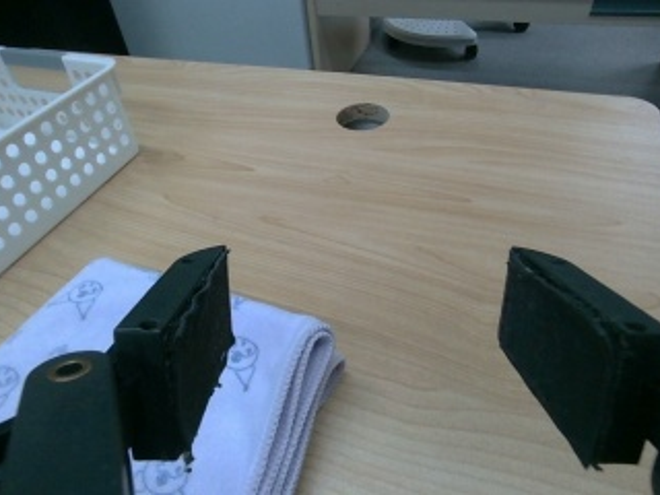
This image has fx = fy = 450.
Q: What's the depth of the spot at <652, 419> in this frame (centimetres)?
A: approx. 7 centimetres
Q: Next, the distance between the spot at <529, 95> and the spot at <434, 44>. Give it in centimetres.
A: approx. 150 centimetres
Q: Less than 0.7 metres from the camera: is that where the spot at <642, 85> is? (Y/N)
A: N
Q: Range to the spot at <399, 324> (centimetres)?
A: approx. 26 centimetres
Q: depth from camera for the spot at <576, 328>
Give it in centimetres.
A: approx. 7 centimetres
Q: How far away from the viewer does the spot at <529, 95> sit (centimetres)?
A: approx. 42 centimetres
